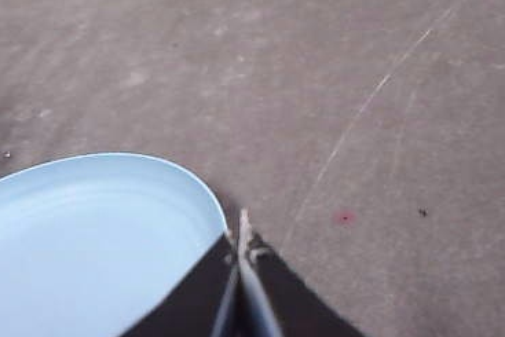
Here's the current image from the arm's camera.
Side offset from my fingertips to the plate seen at (24, 282)? Tell me briefly.
My estimate is 11.1 cm to the left.
how much up/down does the arm need to go, in the end effector's frame, to face the plate seen at (24, 282) straight on
Tell me briefly.
Looks like 11.8 cm down.
What is the remaining forward travel for the fingers to reach the plate seen at (24, 282)? Tell me briefly.
15.5 cm forward.
